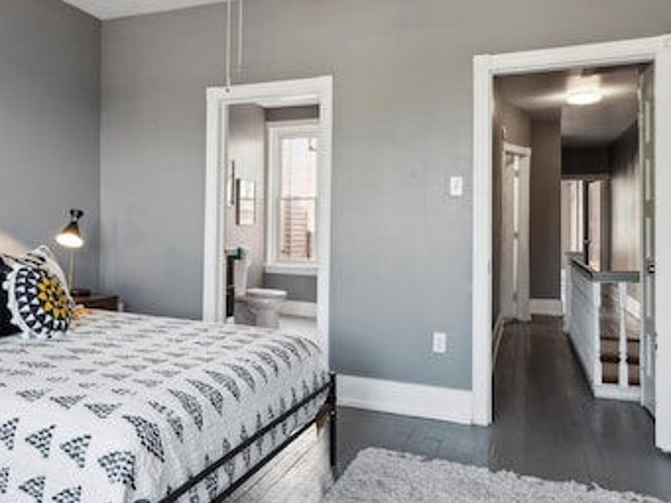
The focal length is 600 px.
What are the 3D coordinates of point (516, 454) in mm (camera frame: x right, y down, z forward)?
(914, 1056, 3343)

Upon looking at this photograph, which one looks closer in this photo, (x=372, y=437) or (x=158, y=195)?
(x=372, y=437)

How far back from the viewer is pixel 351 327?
163 inches

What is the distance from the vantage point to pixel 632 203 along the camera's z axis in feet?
28.6

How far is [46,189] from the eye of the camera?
13.5 ft

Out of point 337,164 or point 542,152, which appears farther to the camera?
point 542,152

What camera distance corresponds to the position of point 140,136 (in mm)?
4603

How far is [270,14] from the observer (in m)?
4.26

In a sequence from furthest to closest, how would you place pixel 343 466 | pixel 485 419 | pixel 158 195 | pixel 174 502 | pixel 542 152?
pixel 542 152 → pixel 158 195 → pixel 485 419 → pixel 343 466 → pixel 174 502

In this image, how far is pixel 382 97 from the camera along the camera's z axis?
4.04 meters

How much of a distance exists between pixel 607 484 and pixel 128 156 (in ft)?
12.4

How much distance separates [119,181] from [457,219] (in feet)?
8.63

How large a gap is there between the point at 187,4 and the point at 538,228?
6035mm

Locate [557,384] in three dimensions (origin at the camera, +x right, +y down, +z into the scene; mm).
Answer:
(1632, 993, 4863)

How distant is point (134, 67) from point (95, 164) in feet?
2.75

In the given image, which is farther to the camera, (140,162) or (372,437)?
(140,162)

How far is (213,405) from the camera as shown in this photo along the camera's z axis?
77.6 inches

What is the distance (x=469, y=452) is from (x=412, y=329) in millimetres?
904

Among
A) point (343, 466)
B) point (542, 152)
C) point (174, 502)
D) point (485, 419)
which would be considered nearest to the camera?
point (174, 502)

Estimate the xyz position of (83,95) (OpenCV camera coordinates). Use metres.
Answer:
(-2.00, -1.24, 4.49)

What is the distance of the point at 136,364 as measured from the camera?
2.15 metres

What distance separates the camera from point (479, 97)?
3835 millimetres

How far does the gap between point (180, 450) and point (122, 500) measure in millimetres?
268
